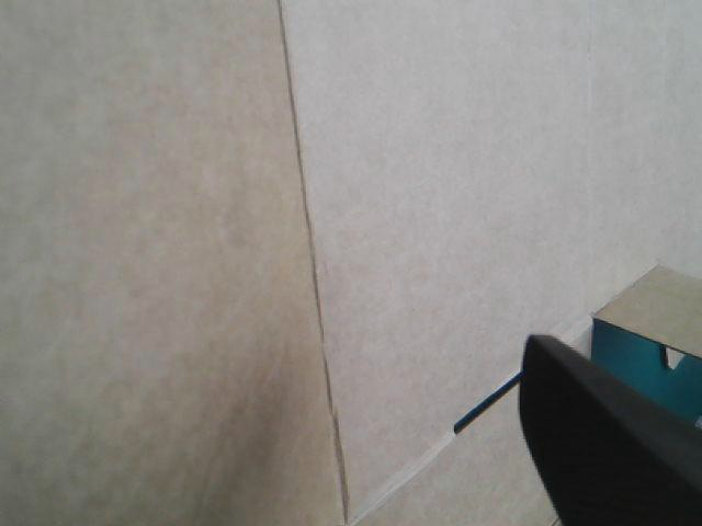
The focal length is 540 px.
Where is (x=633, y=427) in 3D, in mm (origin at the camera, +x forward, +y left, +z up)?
(80, -42, -28)

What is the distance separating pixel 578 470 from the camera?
95 mm

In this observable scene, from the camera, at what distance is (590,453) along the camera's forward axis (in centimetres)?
9.0

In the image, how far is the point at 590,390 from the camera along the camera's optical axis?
0.09 metres

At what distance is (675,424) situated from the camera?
0.266 ft

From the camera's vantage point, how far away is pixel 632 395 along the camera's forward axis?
0.295 feet

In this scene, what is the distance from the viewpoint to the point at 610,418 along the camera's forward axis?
8.4 cm

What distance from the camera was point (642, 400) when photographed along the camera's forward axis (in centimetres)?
8.8

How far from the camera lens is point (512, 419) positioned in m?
0.24

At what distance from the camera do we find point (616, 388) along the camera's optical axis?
0.301 feet
